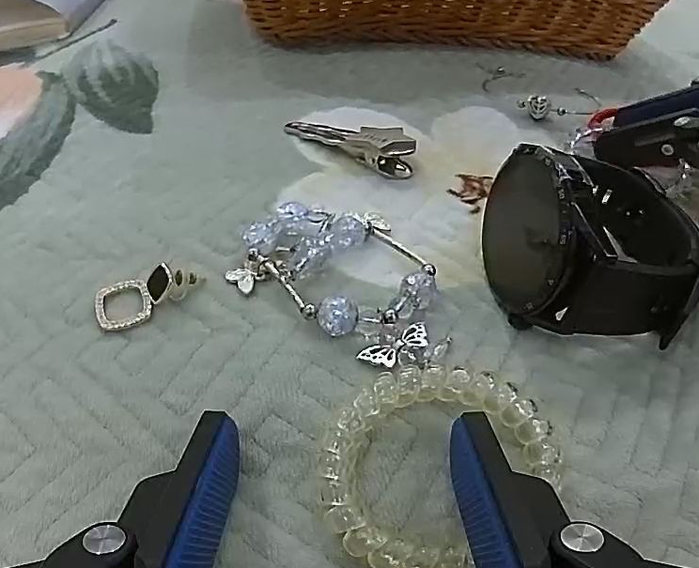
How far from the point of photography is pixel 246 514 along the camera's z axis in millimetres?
106

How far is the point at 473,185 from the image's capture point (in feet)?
0.650

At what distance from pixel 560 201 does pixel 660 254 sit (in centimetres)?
4.7

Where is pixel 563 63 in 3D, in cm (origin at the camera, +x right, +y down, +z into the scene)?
(12.7, -13.1, 31.1)

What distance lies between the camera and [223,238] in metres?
0.167

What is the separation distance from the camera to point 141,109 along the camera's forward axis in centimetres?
23.1

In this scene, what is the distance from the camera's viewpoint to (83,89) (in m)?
0.248

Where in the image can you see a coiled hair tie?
[438,472]

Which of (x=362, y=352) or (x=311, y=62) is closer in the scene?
(x=362, y=352)

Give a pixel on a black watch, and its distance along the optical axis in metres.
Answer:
(587, 246), 0.125 metres

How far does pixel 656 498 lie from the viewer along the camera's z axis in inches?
4.31

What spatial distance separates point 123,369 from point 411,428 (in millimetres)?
68

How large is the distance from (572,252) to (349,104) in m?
0.144

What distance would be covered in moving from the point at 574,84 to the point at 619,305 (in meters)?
0.198

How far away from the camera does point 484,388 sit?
0.125 m

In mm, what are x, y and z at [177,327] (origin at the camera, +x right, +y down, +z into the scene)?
(-43, 11, 141)

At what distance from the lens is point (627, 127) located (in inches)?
8.66

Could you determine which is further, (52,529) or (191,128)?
(191,128)

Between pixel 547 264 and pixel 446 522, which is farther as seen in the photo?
pixel 547 264
